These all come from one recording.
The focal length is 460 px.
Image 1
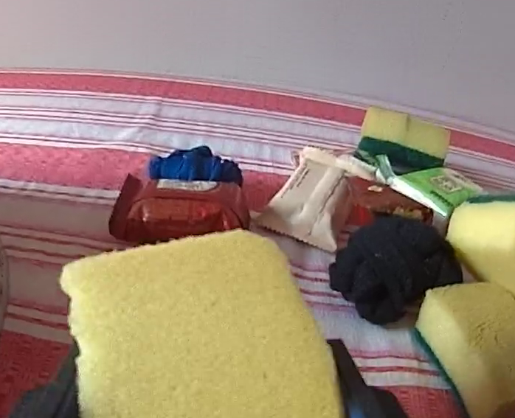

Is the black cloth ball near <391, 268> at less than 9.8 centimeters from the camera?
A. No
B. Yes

A

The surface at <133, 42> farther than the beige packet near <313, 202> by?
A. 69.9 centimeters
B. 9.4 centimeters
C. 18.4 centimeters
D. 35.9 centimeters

C

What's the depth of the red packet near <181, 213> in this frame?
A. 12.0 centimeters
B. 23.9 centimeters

B

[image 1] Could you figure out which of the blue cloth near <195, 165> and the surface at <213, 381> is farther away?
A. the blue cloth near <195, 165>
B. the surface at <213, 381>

A

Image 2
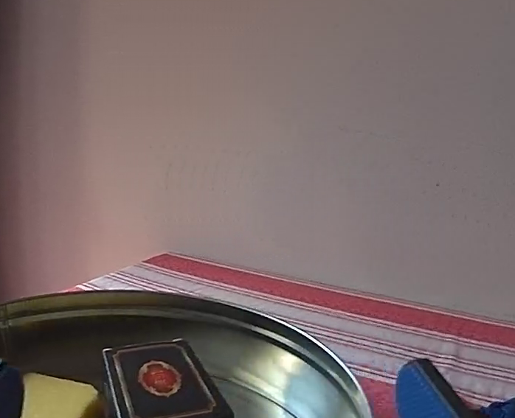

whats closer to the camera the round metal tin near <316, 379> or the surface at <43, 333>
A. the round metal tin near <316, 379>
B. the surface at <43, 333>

A

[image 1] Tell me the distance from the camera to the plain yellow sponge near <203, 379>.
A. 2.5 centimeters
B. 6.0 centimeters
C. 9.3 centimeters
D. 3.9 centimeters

C

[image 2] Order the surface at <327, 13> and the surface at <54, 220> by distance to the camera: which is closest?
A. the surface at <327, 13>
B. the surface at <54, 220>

A

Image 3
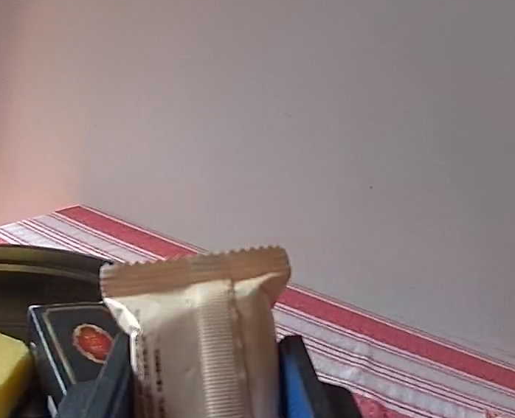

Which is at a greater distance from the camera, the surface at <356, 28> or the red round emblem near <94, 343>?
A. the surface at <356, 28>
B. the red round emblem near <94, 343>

A

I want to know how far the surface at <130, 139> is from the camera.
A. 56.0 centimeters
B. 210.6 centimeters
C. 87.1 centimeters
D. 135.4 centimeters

A

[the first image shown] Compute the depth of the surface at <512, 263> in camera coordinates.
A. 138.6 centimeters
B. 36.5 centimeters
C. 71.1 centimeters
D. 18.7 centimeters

D

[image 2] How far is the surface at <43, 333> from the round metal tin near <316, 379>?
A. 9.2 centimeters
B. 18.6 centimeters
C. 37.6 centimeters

B

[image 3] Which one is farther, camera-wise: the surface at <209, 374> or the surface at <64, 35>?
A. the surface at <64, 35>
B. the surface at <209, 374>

A

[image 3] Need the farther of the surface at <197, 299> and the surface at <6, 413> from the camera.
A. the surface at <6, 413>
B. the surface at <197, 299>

A

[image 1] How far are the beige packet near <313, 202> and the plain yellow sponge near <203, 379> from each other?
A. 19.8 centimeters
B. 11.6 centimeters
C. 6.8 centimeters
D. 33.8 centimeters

A

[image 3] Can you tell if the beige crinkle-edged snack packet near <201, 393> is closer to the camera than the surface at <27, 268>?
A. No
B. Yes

B

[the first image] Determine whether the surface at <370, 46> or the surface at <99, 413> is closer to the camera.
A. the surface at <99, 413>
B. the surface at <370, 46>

A

